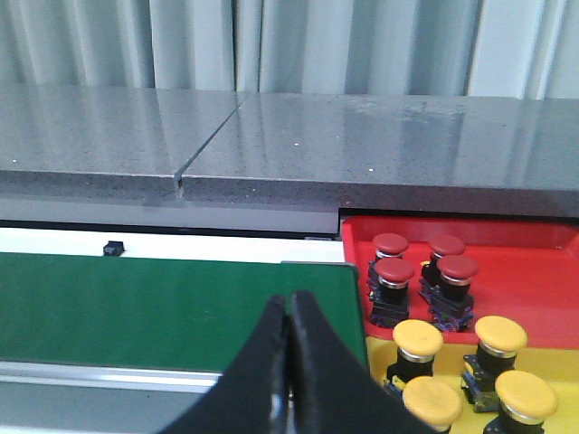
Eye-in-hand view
Input: How much distance separates the camera from pixel (x=486, y=82) (centimeters)? Format: JSON
Output: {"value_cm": 112.7}
Input: Give me the depth of pixel (x=572, y=75). Answer in centimeters. Format: JSON
Output: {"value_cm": 109.7}
Input: Could you estimate how far pixel (x=397, y=177) is from the camera (centimeters)? Format: JSON
Output: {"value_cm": 60.6}
Input: Is pixel (x=526, y=409) less than 70 centimeters from the camera? Format: JSON
Output: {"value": true}
